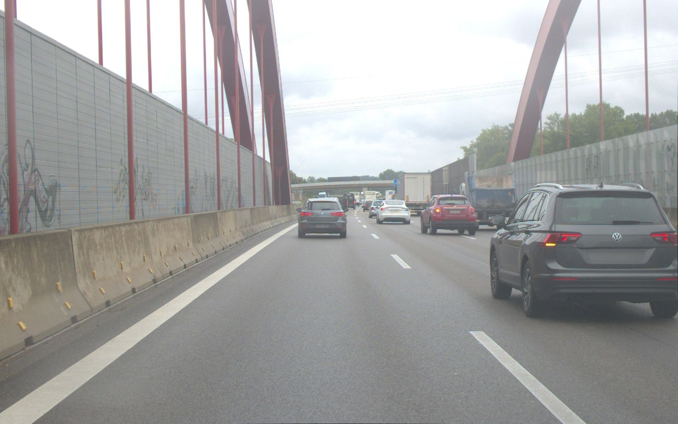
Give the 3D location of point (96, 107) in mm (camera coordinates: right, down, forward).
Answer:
(-5551, -2293, 28004)

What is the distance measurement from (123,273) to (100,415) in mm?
8248

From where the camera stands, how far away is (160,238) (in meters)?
20.0

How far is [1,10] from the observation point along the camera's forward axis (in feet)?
66.7

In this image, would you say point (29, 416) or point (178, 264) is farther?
point (178, 264)

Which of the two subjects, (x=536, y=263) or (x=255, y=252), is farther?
(x=255, y=252)

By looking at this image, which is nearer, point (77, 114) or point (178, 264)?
point (178, 264)

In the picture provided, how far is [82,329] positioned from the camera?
13039mm

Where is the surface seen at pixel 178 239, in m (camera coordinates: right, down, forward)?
(-2.89, 0.56, 22.04)

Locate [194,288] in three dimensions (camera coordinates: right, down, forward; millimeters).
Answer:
(-2223, 1262, 18922)

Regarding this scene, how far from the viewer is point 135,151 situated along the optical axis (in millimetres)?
33046

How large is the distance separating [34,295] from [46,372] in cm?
182

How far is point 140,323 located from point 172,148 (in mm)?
26397

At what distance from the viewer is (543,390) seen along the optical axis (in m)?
9.38

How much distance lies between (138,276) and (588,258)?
719cm

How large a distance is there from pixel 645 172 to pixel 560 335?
41.7m

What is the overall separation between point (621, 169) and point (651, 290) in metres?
47.0

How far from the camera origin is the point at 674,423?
319 inches

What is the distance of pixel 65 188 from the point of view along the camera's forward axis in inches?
976

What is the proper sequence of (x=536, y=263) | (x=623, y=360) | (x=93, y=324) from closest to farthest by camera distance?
(x=623, y=360), (x=93, y=324), (x=536, y=263)

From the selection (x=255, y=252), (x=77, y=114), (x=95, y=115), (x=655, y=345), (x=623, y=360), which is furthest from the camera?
(x=255, y=252)

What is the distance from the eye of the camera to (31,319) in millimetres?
11356

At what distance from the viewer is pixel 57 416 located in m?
8.23
